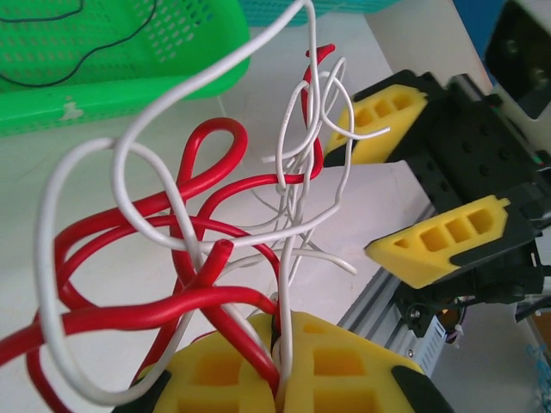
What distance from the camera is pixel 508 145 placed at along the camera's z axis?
17.2 cm

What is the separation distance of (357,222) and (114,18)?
341 mm

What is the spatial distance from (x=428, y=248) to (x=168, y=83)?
167mm

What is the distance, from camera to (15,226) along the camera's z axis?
0.682 feet

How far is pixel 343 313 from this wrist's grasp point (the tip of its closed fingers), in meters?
0.301

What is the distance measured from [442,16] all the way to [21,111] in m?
0.717

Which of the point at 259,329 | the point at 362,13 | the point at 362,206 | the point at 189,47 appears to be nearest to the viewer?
the point at 259,329

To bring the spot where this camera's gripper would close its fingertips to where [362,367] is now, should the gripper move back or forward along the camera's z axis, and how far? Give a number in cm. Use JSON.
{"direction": "back", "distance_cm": 2.9}

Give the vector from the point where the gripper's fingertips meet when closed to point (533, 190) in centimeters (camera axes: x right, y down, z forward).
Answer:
(12.1, -4.2, 6.6)

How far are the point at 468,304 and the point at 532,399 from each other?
369 mm

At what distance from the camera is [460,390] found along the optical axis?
49.3 cm

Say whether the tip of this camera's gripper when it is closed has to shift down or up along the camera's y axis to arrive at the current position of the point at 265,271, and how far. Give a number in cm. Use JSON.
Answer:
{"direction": "down", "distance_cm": 2.7}

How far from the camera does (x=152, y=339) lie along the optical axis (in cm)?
24.0

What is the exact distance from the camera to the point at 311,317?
8.7 cm

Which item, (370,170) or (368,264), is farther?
(370,170)

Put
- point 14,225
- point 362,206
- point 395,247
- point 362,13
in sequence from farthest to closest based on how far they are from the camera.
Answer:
1. point 362,13
2. point 362,206
3. point 14,225
4. point 395,247

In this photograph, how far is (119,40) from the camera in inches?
11.14

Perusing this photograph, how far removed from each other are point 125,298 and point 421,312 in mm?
383

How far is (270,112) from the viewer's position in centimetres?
39.2

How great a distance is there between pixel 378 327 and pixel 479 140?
28.8cm

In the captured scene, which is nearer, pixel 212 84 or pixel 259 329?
pixel 259 329

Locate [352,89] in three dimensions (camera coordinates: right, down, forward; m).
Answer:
(0.121, -0.185, 0.533)

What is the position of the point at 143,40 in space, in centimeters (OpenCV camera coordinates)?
(-11.5, -14.3, 29.1)

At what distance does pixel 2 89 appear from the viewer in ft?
0.723

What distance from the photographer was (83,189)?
0.239 m

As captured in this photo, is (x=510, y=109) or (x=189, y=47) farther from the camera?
(x=189, y=47)

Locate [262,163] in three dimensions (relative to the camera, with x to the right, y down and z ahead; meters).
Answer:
(-0.015, -0.045, 0.360)
